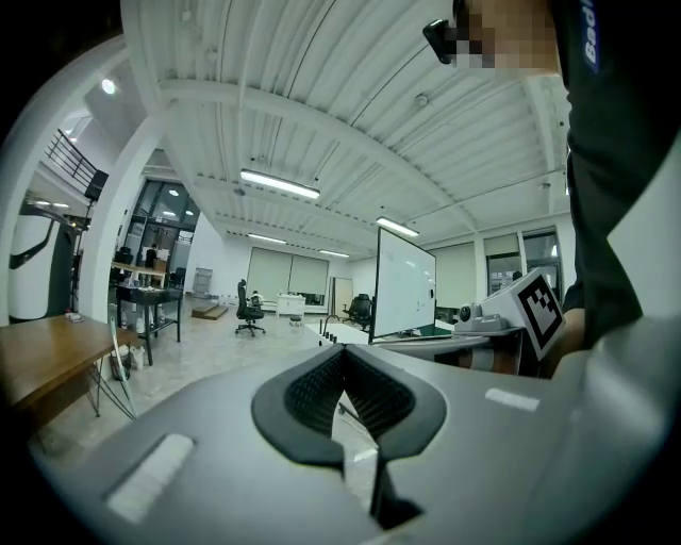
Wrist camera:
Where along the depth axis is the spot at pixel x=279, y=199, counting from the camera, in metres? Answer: 2.85 metres
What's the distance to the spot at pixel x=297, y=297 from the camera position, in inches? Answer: 224 inches
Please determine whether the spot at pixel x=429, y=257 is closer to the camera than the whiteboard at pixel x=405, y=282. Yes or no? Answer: No
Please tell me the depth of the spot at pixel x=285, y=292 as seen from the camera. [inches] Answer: 213 inches
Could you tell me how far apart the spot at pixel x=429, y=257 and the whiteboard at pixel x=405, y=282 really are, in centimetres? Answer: 67 centimetres
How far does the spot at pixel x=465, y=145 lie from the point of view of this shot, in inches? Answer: 52 inches
